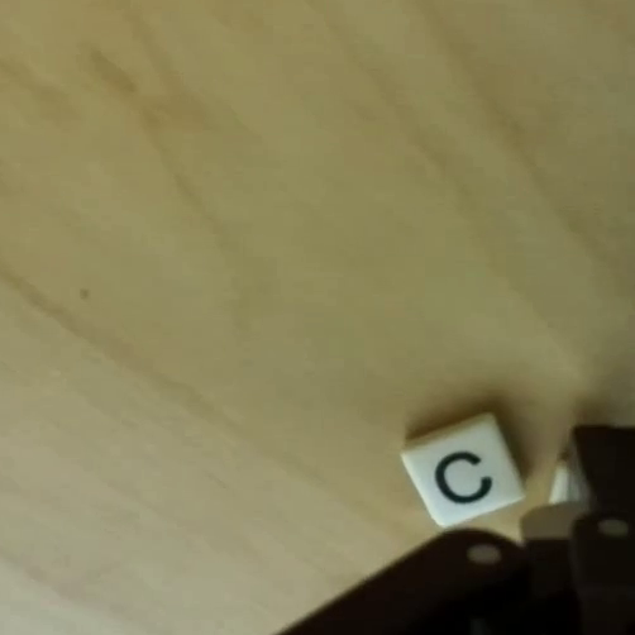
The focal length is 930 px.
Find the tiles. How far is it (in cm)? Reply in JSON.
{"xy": [464, 471], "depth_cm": 17.2}
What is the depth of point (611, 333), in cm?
16.3
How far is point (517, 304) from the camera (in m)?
0.16
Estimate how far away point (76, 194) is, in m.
0.15
